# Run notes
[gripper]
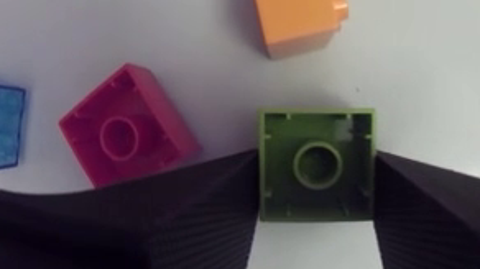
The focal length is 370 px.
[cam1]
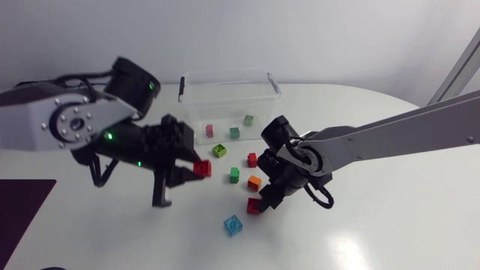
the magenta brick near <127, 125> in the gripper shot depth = 11.2 centimetres
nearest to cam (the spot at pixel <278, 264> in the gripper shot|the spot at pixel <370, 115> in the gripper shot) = the spot at pixel <370, 115> in the gripper shot
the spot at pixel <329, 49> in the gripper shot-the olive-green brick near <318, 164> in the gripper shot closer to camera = the olive-green brick near <318, 164> in the gripper shot
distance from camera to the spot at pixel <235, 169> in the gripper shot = 8.1 centimetres
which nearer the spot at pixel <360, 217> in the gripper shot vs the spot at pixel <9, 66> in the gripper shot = the spot at pixel <360, 217> in the gripper shot
